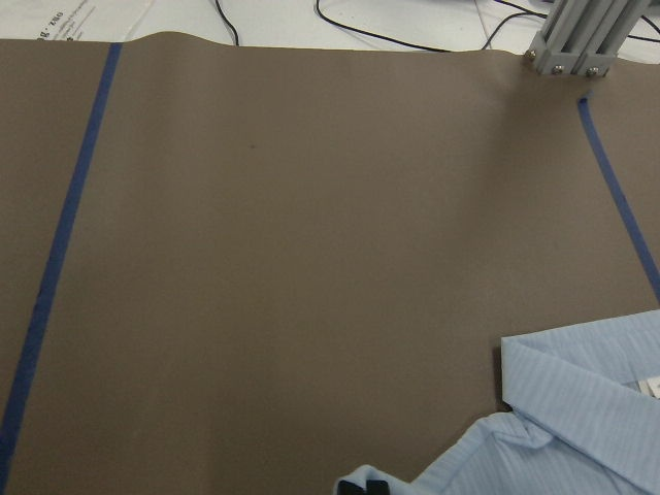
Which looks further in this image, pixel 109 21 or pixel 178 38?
pixel 109 21

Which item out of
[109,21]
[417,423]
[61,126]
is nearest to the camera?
[417,423]

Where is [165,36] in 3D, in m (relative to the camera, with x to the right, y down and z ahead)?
(-0.142, -0.184, 0.413)

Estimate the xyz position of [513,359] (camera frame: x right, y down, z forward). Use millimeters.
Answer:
(109, 65, 288)

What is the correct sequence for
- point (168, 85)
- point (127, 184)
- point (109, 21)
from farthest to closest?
point (109, 21)
point (168, 85)
point (127, 184)

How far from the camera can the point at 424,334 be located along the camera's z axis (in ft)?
0.971

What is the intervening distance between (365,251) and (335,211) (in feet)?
0.122

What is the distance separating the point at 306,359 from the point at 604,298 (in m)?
0.203

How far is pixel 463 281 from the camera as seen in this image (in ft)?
1.044

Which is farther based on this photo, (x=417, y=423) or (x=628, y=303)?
(x=628, y=303)

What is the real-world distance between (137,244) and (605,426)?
0.997ft

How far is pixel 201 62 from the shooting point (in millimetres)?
407

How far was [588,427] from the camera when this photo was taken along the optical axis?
0.270 m

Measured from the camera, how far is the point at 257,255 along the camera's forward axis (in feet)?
1.038

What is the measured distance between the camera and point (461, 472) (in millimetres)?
255

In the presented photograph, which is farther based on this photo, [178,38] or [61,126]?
[178,38]

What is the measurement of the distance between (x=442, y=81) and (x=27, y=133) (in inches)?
13.19

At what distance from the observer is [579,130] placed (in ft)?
1.312

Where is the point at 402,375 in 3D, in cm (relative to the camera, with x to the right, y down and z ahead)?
(4.2, 7.4, 28.1)

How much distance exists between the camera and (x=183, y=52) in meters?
0.409

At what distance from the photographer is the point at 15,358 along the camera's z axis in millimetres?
271

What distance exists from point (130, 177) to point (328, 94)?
0.563 ft

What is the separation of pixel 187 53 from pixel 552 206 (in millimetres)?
322
